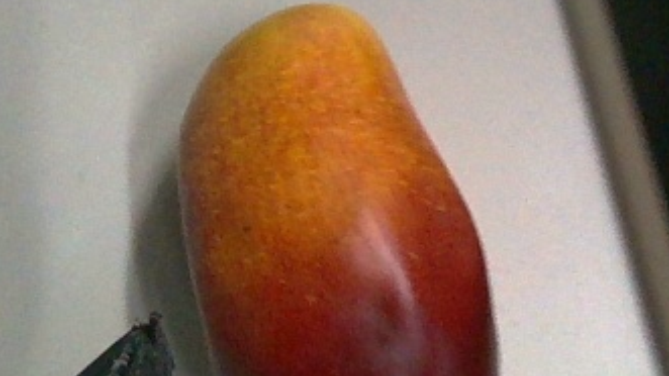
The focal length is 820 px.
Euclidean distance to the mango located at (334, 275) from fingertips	59 mm
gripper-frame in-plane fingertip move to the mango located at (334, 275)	25 mm to the left, 24 mm down
